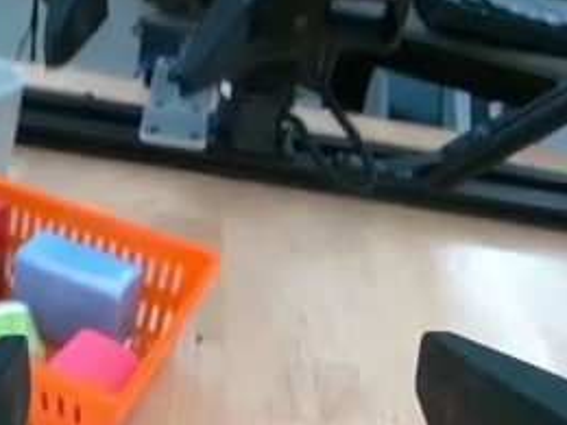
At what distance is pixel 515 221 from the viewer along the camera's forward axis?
0.562 metres

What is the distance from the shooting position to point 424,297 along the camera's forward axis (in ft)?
1.455

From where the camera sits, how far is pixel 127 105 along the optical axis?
0.553 m

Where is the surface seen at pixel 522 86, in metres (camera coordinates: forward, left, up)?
(0.761, -0.232, 0.126)

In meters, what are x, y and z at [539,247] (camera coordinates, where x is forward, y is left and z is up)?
(0.537, -0.176, -0.025)

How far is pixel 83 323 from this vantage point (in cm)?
30.8

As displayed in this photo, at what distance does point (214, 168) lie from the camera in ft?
1.723

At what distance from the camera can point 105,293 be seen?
0.997ft

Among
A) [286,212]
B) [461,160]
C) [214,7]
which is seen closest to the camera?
[214,7]

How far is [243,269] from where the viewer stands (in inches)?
16.83

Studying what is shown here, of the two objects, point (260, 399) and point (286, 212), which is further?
point (286, 212)

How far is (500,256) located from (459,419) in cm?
43.3

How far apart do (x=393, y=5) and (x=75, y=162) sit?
0.290 metres

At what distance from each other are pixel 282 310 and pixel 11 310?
0.515 ft

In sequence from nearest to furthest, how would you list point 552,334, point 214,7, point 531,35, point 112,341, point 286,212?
point 214,7, point 112,341, point 552,334, point 286,212, point 531,35

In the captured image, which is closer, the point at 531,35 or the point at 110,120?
the point at 110,120

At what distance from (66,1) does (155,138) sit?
277mm

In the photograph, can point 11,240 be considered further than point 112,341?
Yes

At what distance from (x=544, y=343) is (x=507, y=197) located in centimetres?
15.4

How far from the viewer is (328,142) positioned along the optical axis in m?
0.566

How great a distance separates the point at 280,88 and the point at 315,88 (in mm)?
27

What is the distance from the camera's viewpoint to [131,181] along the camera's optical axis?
49.1 centimetres

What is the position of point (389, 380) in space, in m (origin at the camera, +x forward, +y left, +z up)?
(0.369, -0.051, -0.085)
